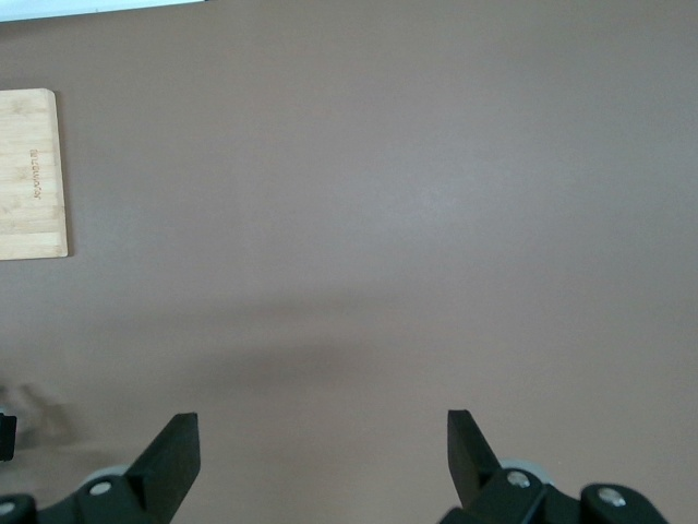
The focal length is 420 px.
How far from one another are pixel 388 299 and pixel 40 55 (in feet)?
2.01

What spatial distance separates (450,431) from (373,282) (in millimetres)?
457

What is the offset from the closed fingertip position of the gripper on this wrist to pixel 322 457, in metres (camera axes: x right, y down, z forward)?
(-0.033, 0.226, 0.455)

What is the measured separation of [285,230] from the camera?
1.982 ft

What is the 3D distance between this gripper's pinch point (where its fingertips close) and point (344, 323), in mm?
445

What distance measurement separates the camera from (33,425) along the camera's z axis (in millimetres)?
633

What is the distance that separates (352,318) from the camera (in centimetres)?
60.7

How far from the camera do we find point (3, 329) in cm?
62.7

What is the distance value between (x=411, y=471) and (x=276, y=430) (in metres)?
0.21

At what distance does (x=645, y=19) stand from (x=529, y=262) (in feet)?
1.19

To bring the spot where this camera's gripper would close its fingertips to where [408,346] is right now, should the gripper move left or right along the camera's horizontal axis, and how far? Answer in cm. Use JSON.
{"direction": "right", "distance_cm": 9.2}

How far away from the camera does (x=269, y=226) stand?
1.983 ft

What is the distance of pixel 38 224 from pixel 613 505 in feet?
2.40

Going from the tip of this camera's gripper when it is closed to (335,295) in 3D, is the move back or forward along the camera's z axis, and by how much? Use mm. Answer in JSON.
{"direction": "forward", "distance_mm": 442}

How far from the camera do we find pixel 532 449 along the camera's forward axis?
606 millimetres

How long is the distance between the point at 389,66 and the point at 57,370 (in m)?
0.66

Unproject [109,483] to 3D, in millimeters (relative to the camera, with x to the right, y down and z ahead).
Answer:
(-61, 55, 105)

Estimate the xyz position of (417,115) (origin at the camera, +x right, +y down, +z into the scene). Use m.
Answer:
(0.091, -0.207, 0.588)

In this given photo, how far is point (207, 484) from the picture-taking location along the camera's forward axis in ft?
2.06

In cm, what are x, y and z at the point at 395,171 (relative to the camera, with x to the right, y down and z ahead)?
(6.1, -12.9, 59.4)

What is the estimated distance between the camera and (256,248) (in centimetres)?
60.7

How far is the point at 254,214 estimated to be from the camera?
1.983ft
